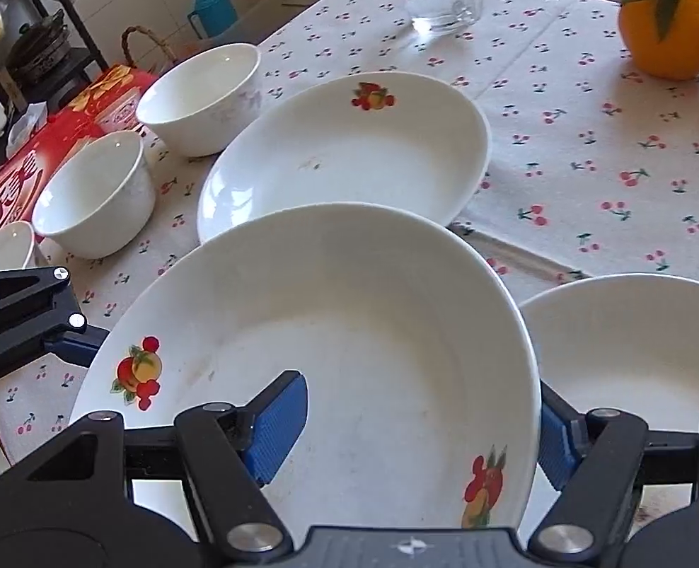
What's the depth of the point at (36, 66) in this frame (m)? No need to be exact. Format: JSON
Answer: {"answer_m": 1.24}
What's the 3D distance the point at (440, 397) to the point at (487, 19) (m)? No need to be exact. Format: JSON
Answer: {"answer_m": 0.39}
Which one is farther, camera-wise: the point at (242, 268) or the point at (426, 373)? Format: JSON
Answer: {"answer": "point at (242, 268)"}
